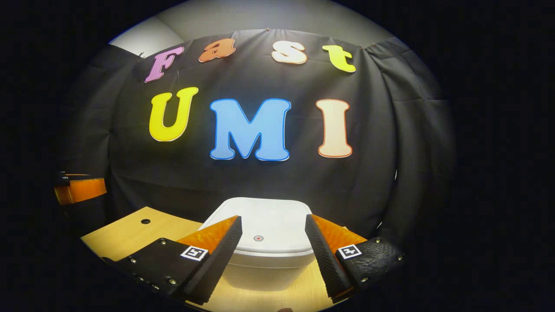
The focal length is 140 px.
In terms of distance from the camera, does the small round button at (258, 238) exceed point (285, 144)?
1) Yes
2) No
2
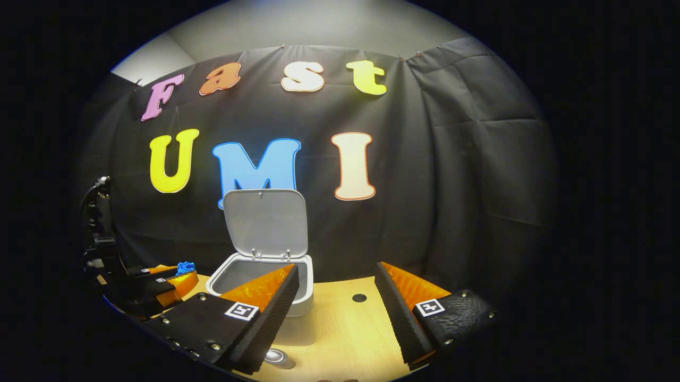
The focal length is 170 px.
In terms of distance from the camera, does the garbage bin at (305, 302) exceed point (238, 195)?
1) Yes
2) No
2
